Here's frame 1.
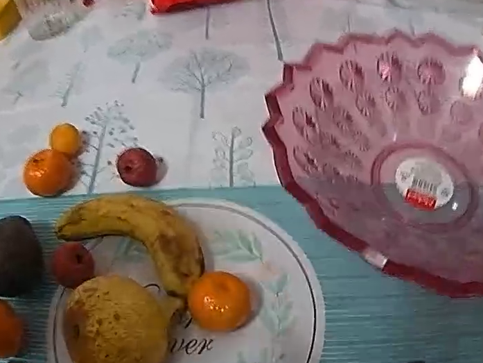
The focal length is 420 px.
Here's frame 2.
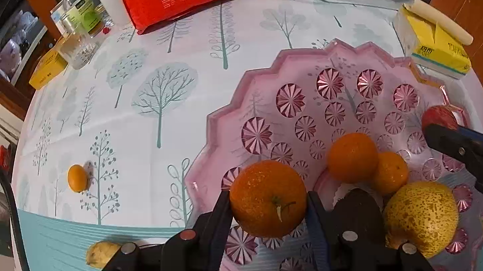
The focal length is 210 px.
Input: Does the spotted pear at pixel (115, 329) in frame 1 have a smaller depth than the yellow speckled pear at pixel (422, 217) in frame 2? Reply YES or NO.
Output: NO.
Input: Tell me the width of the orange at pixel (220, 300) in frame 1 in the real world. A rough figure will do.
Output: 46 mm.
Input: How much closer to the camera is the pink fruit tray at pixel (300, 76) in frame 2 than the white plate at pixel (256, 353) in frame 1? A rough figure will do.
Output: 109 mm.
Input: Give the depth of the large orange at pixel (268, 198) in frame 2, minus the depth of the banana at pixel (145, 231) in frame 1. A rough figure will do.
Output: -210 mm.
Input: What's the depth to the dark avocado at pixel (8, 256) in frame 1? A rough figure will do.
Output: 287 mm.
